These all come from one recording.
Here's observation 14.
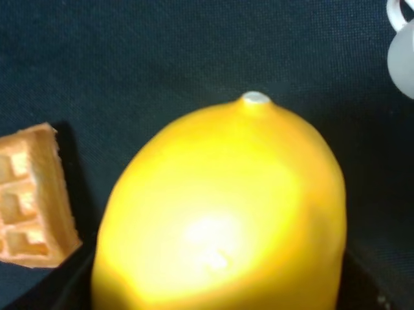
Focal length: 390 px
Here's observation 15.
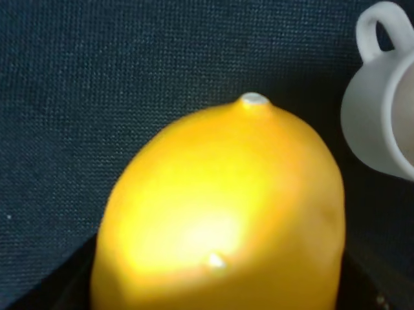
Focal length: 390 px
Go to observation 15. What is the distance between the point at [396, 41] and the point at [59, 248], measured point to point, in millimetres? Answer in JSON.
{"answer_mm": 161}
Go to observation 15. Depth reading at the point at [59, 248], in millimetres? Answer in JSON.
{"answer_mm": 170}
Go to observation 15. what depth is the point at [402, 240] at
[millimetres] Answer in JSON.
{"answer_mm": 187}
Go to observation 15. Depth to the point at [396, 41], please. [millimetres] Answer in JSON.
{"answer_mm": 154}
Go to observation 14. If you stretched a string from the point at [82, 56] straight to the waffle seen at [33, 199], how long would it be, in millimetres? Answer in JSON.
{"answer_mm": 98}
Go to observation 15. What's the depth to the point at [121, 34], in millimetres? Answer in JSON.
{"answer_mm": 162}
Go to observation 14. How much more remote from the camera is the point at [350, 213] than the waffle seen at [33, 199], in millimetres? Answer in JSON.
{"answer_mm": 36}
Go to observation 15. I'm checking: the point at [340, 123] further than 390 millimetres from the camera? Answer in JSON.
{"answer": false}
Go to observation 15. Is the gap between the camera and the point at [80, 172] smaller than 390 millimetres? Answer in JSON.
{"answer": true}
